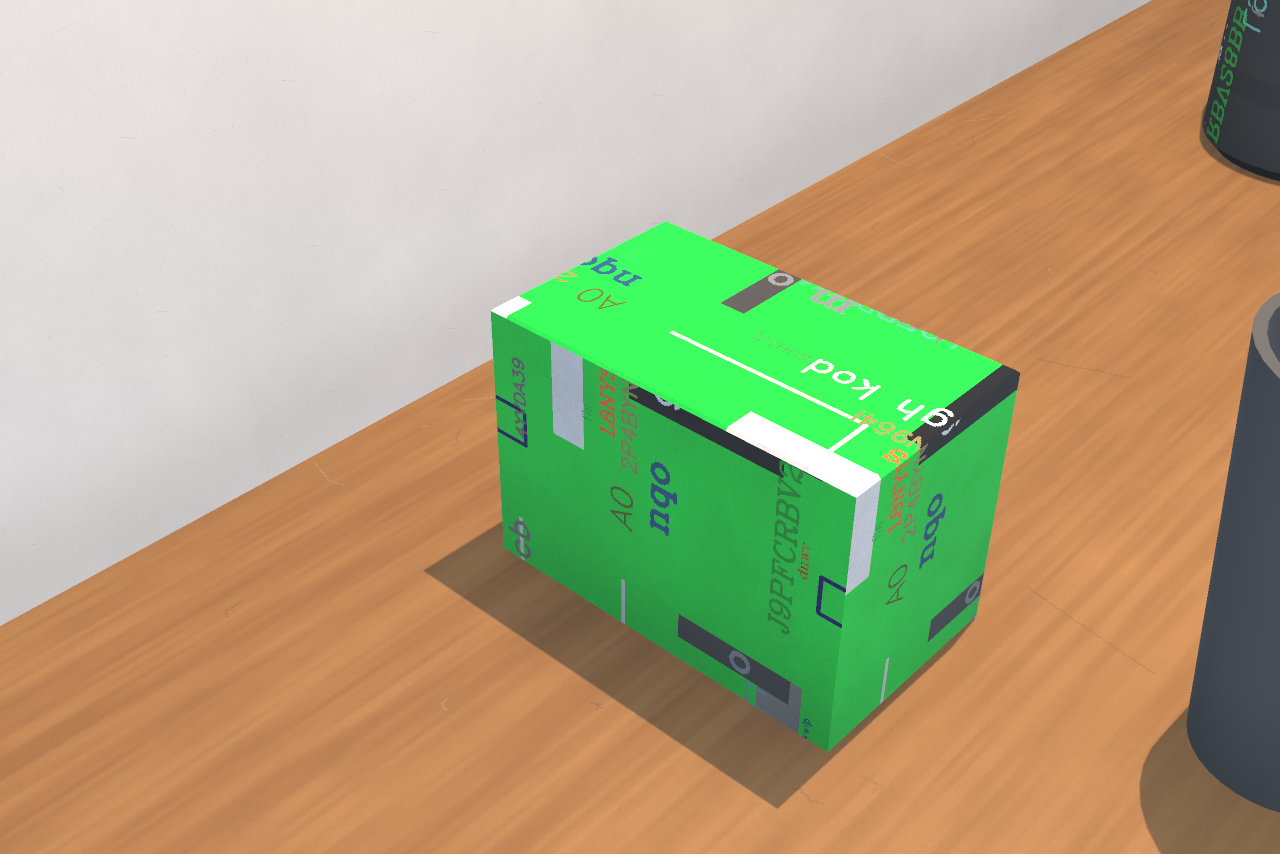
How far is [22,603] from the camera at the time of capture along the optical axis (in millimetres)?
450

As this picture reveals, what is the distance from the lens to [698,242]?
0.419m

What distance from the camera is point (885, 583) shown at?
0.357 metres

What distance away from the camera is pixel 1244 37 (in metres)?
0.621

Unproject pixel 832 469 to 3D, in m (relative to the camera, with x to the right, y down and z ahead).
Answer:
(0.042, 0.009, 0.334)

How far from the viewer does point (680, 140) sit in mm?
604

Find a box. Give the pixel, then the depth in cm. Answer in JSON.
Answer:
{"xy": [750, 470], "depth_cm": 34.7}

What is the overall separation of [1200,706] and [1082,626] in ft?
0.161

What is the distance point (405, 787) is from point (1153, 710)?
0.188 metres

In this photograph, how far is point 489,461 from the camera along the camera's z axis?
18.51 inches

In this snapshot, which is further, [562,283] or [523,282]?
[523,282]

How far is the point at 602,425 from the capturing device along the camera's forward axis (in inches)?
14.87

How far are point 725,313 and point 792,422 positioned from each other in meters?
0.050

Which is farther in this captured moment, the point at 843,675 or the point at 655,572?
the point at 655,572

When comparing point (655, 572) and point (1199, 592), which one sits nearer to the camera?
point (655, 572)

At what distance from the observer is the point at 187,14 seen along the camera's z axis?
0.414 metres

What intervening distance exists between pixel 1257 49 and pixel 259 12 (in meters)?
0.404

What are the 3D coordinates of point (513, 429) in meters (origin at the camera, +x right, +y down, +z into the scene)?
(-0.034, 0.001, 0.406)
